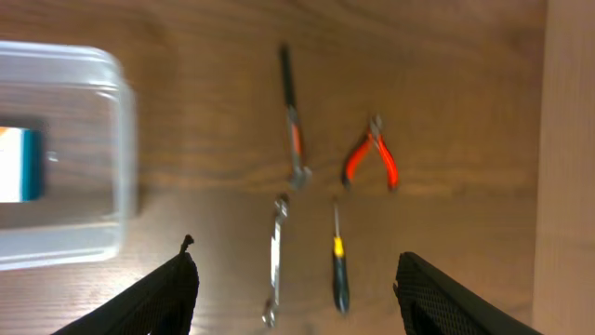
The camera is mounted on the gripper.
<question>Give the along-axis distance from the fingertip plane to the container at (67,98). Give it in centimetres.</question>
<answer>The container at (67,98) is 27cm ahead.</answer>
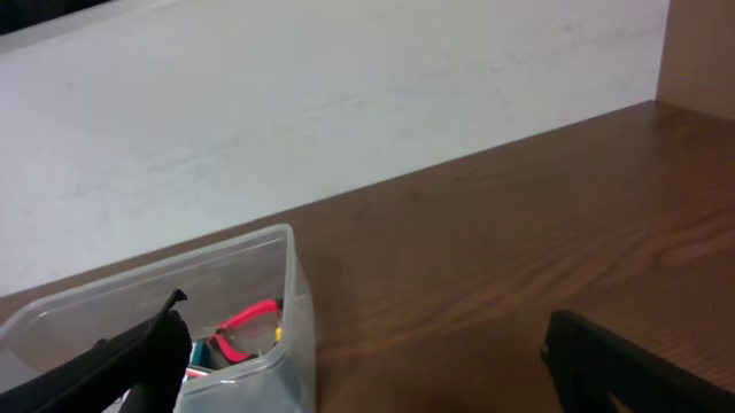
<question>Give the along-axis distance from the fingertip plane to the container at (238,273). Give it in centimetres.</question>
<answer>The container at (238,273) is 28cm ahead.</answer>
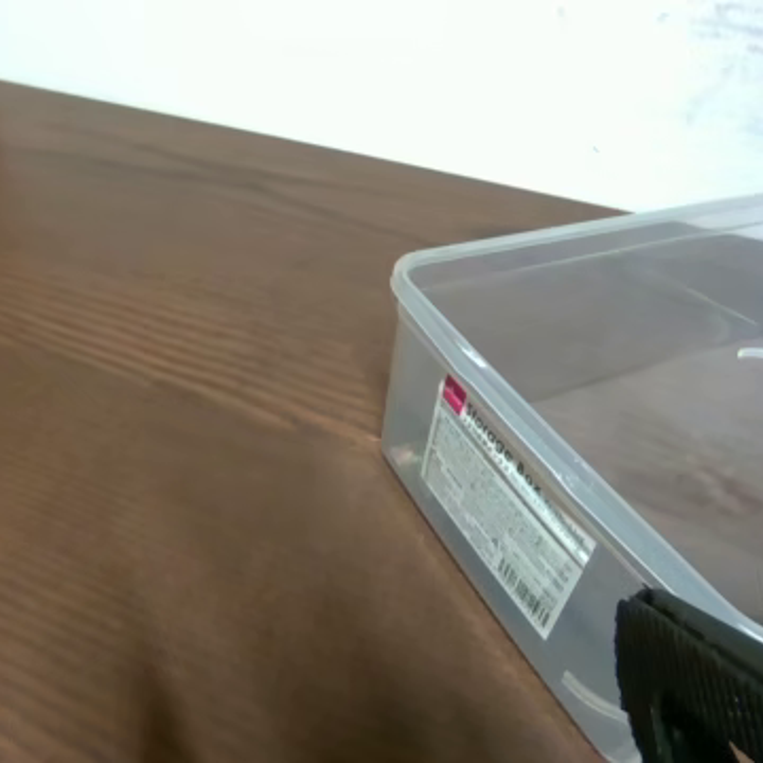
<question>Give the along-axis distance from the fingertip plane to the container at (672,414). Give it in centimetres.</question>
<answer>The container at (672,414) is 26cm ahead.</answer>
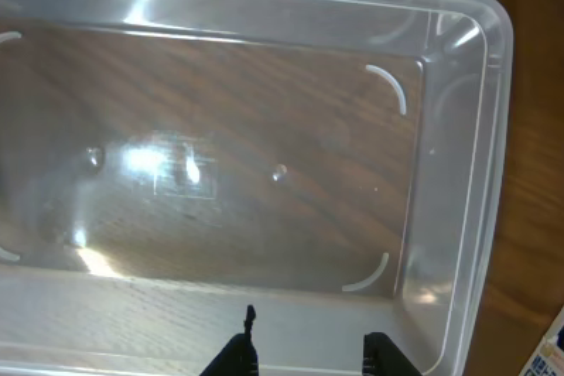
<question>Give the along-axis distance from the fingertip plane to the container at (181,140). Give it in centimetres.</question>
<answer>The container at (181,140) is 21cm ahead.</answer>
